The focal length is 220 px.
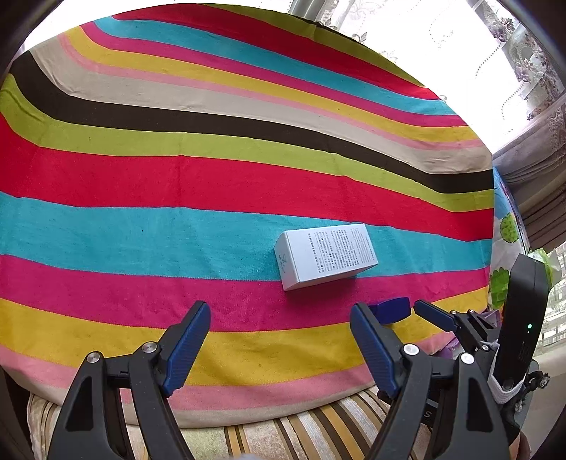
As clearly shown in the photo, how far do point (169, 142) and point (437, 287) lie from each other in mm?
400

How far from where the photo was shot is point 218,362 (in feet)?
0.48

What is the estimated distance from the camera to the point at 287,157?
251 millimetres

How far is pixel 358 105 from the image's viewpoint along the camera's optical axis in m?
0.38

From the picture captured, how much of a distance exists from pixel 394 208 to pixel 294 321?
0.22 metres

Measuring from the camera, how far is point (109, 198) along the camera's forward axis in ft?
0.54

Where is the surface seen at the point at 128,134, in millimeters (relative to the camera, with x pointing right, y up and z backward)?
(-178, 131, -189)

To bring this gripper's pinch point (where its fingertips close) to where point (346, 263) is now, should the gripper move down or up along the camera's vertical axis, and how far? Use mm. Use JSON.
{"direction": "up", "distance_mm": 20}

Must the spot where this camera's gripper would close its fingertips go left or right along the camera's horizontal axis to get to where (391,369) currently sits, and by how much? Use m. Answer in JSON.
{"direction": "right", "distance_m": 0.043}

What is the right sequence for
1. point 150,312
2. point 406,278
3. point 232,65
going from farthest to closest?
point 232,65 → point 406,278 → point 150,312

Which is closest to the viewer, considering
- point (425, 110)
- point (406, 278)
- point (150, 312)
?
point (150, 312)

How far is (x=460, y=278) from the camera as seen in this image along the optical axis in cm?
28.5

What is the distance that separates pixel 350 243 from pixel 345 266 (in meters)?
0.02

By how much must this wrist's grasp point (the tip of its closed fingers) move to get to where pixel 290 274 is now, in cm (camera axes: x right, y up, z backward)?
(0.9, 1.3, -3.4)

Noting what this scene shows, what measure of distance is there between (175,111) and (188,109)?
0.02 m

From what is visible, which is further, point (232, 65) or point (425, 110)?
point (425, 110)

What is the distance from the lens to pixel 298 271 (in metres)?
0.16

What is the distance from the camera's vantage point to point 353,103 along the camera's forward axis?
372mm

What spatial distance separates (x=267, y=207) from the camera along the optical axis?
215mm

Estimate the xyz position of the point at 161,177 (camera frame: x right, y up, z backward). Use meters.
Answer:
(-0.119, 0.068, -0.190)

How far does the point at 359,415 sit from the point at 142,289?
219 millimetres

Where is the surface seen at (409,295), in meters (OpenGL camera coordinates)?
(0.160, -0.062, -0.228)

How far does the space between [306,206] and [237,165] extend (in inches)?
3.47

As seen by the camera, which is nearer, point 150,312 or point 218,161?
point 150,312

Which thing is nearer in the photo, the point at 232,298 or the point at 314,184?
the point at 232,298

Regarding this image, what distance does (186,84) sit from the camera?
0.24 meters

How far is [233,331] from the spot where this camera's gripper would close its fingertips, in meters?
0.06
